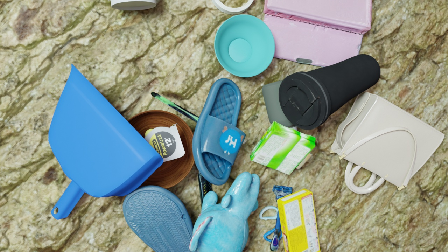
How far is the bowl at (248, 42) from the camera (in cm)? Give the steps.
Edge pixels: (244, 14), (244, 77)
Physical size across the line of sight ≈ 12.8 cm
Size in pixels = 77 − 14 = 63 px
Focal length ≈ 320 px
Distance = focal length × physical size / size in pixels = 320 × 12.8 / 63 = 65.0 cm
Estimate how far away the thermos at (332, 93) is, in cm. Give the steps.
Edge pixels: (279, 103), (380, 74)
Physical size across the line of sight ≈ 20.3 cm
Size in pixels = √((380 − 279)² + (103 − 74)²) = 105 px
Distance = focal length × physical size / size in pixels = 320 × 20.3 / 105 = 61.9 cm
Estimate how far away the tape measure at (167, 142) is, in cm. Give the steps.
Edge pixels: (159, 126), (169, 160)
Physical size across the line of sight ≈ 6.4 cm
Size in pixels = √((169 − 159)² + (160 − 126)²) = 35 px
Distance = focal length × physical size / size in pixels = 320 × 6.4 / 35 = 58.5 cm
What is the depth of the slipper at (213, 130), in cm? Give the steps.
Edge pixels: (238, 86), (202, 176)
Physical size across the line of sight ≈ 18.4 cm
Size in pixels = √((238 − 202)² + (176 − 86)²) = 97 px
Distance = focal length × physical size / size in pixels = 320 × 18.4 / 97 = 60.7 cm
